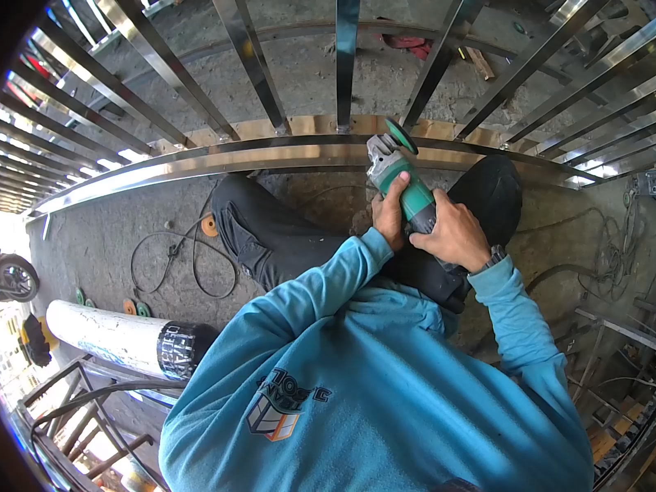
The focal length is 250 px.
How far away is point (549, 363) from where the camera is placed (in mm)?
207

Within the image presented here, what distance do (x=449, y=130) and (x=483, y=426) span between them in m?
0.534

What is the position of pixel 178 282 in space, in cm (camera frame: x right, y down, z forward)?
(-55.7, 13.0, 81.0)

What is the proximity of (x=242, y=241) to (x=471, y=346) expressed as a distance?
2.736ft

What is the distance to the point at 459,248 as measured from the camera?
31.7 centimetres

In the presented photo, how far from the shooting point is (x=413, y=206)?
38.2 cm

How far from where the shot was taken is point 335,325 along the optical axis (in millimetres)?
407

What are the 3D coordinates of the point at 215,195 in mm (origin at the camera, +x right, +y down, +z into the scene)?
(-294, -129, 601)

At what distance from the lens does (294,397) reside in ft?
0.747

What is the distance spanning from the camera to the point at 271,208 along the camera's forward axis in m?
0.558

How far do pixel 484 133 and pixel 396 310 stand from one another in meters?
0.635

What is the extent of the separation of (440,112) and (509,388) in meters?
0.833

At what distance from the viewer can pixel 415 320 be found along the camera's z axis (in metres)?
0.399

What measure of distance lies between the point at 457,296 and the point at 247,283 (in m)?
0.636

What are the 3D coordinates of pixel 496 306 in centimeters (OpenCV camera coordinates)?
(24.2, 8.9, 30.1)

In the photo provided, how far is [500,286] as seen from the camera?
280mm

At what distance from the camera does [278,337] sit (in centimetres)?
33.7
